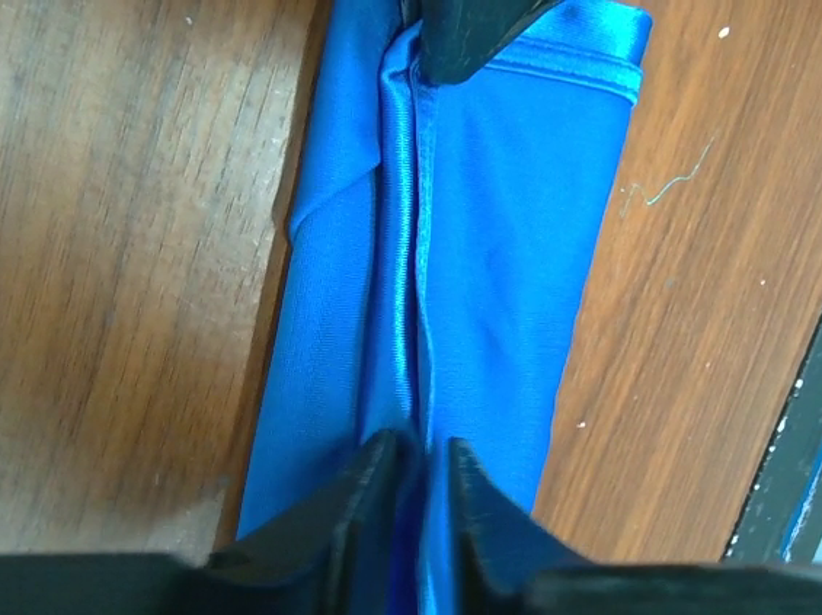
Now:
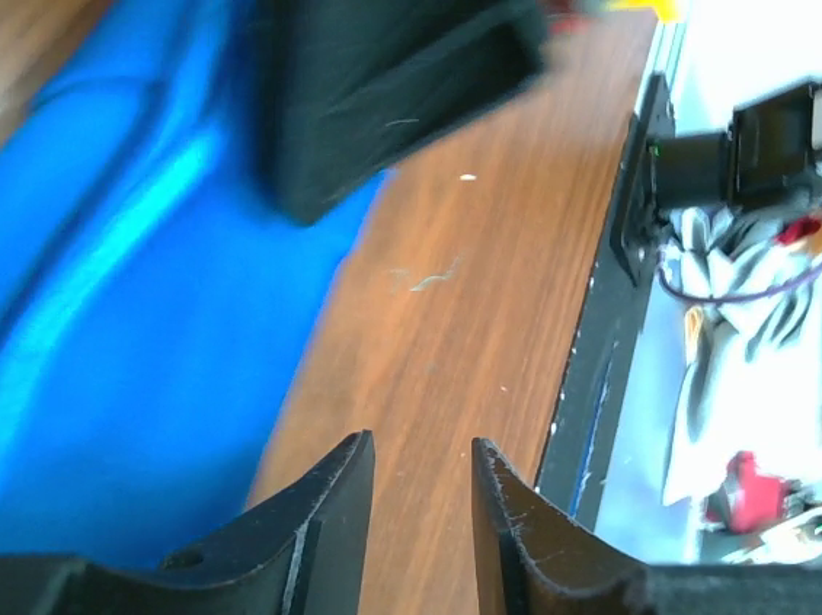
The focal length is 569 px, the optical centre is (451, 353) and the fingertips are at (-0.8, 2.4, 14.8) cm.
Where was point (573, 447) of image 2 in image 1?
out of view
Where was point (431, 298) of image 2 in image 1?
[673, 206]
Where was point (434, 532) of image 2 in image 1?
[672, 445]
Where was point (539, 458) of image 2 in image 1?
[804, 350]
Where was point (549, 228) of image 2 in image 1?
out of view
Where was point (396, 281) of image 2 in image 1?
[627, 199]
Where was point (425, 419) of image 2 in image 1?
[664, 339]
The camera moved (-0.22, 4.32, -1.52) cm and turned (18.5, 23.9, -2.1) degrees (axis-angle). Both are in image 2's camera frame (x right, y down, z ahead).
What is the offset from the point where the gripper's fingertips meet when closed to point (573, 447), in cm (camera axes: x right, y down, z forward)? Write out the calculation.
In image 1: out of view, so can't triangulate
Depth ≈ 39.6 cm
Right of the camera = (x - centre x) · depth / focal length = (573 - 451) · 39.6 / 569 = 8.5 cm
Down from the camera = (y - centre y) · depth / focal length = (447 - 353) · 39.6 / 569 = 6.5 cm
From the fingertips = (right, down, depth) - fingertips = (8.5, 6.5, 39.6) - (-0.8, 2.4, 14.8) = (9.3, 4.1, 24.8) cm
Between the fingers? no
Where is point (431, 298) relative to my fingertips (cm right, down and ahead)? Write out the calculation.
In image 1: (673, 206)
Lens distortion: small
Without the rotation = (673, 206) rotated by (-18.5, -23.9, 2.1) degrees = (423, 402)
Disparity in y = 402 - 298 = 104 px
Pixels from centre = 402 - 353 = 49 px
Depth = (focal length · move down - pixels from centre · move ahead) / disparity = (569 · 4.32 - 49 · (-1.52)) / 104 = (2458.08 - (-74.48)) / 104 = 2532.56 / 104 = 24.4 cm
Right of the camera = (x - centre x) · depth / focal length = (431 - 451) · 24.4 / 569 = -0.9 cm
Down from the camera = (y - centre y) · depth / focal length = (298 - 353) · 24.4 / 569 = -2.4 cm
From the fingertips = (right, down, depth) - fingertips = (-0.9, -2.4, 24.4) - (-0.8, 2.4, 14.8) = (-0.1, -4.8, 9.6) cm
Between the fingers? no
